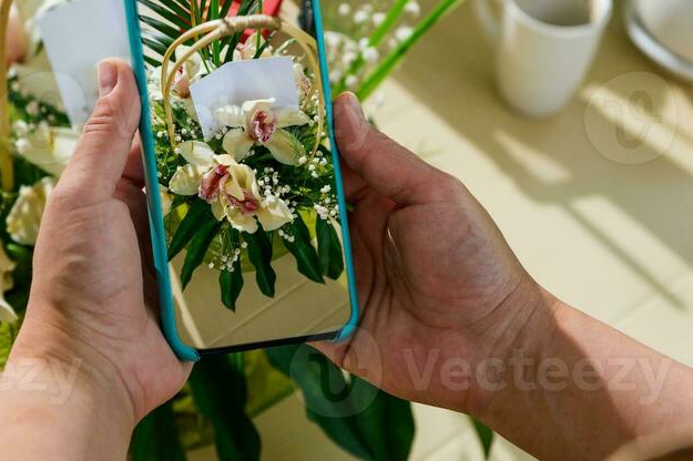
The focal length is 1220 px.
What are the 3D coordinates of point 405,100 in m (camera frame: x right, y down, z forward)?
(0.05, -0.10, 0.96)

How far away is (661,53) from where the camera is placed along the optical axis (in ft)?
3.23

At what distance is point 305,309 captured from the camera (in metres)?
0.63

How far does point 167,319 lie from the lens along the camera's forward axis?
2.04 feet

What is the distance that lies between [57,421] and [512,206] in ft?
1.44

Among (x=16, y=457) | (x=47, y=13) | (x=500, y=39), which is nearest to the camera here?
(x=16, y=457)

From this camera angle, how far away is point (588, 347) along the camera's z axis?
0.66 metres

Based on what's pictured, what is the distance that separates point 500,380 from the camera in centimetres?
67

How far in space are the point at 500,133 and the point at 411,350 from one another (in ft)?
1.01

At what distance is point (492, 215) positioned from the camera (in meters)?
0.90

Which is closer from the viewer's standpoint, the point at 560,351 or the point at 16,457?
the point at 16,457

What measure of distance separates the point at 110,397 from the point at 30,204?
0.41 feet

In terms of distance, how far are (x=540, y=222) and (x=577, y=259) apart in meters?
0.04

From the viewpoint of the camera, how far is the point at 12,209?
66cm

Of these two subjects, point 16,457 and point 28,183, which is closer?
point 16,457

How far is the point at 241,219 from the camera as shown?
61 centimetres

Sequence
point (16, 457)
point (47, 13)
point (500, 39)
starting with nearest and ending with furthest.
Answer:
point (16, 457) < point (47, 13) < point (500, 39)

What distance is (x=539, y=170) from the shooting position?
93 cm

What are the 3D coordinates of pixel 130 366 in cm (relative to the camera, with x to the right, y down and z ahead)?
(-11, 7, 62)

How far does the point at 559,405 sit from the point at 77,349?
0.25m

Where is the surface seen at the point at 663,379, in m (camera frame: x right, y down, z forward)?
(0.17, 0.08, 0.64)

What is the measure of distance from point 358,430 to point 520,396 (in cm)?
11

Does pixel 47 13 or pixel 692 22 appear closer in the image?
pixel 47 13
